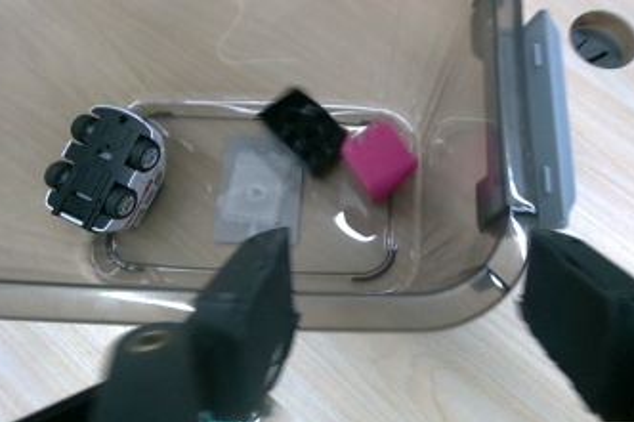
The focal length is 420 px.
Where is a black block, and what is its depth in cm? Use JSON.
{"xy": [304, 130], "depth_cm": 24.1}
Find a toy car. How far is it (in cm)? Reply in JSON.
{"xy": [104, 182], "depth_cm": 21.4}
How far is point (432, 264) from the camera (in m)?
0.25
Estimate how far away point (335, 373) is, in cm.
23.1
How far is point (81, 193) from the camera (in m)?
0.21
